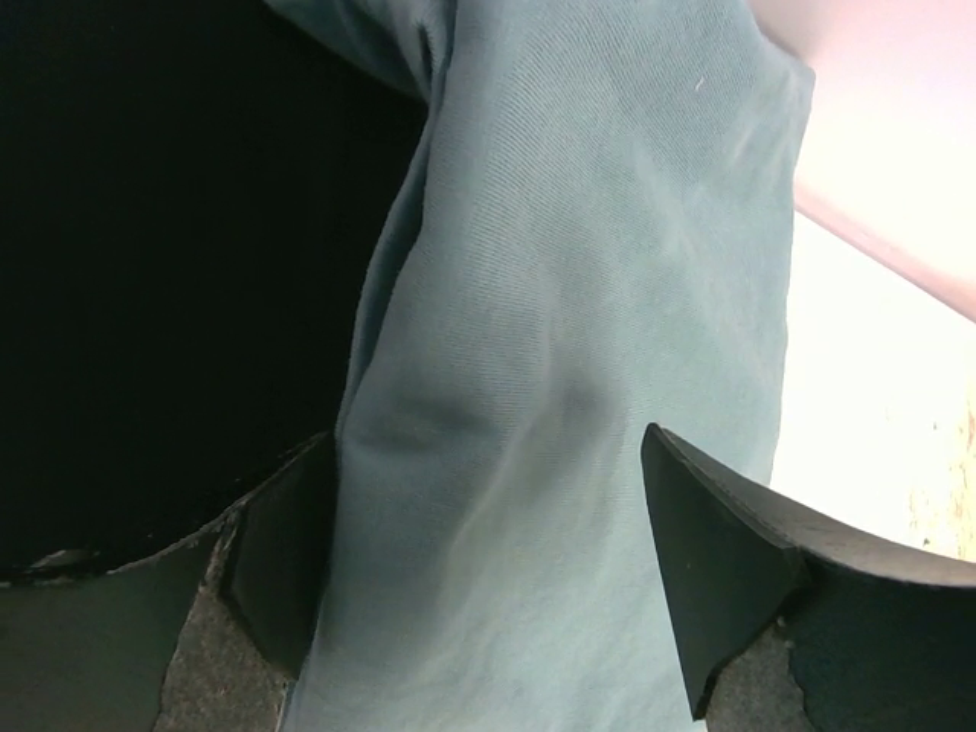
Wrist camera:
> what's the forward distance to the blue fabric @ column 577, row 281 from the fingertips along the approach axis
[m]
0.022
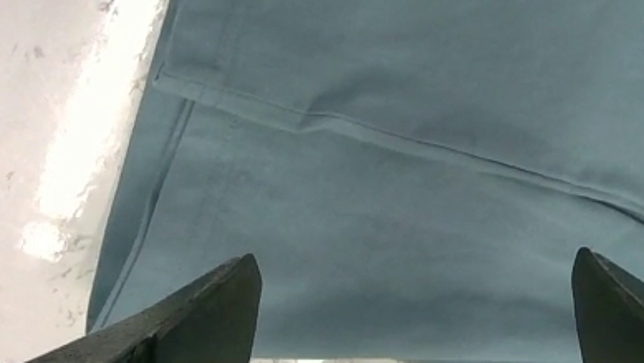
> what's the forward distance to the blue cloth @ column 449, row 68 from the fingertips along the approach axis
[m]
0.136
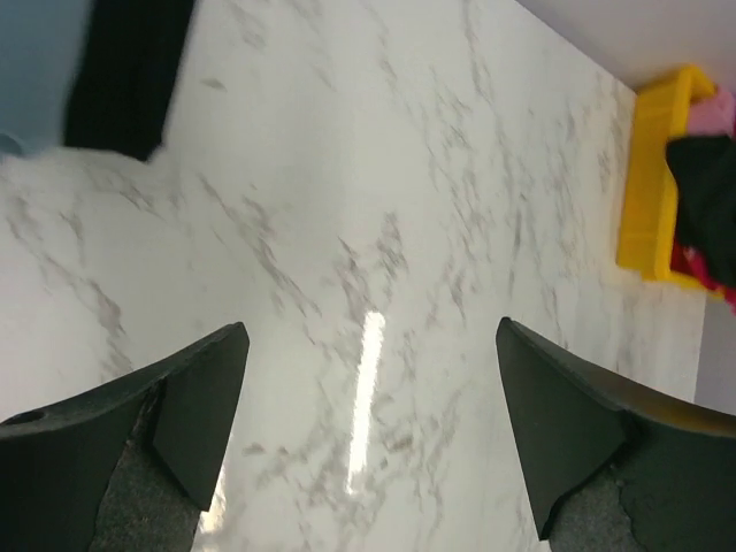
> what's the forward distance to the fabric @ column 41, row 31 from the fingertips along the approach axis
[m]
0.126
